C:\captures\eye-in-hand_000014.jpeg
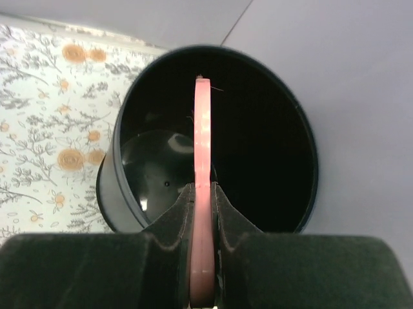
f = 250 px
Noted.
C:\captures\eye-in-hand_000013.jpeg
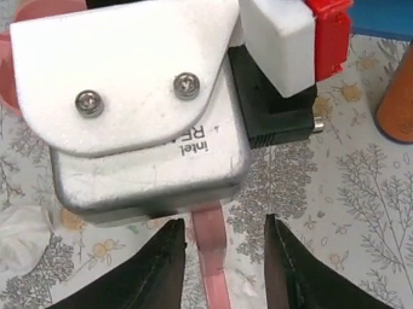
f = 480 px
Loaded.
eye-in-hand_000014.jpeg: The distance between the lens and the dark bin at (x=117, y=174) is 19.5 centimetres.
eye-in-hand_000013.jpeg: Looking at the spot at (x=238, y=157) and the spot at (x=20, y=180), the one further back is the spot at (x=20, y=180).
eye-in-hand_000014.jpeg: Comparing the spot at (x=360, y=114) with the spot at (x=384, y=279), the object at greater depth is the spot at (x=360, y=114).
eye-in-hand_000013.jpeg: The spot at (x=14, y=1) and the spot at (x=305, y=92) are 52.5 centimetres apart.
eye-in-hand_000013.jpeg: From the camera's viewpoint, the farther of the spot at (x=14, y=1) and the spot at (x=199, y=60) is the spot at (x=14, y=1).
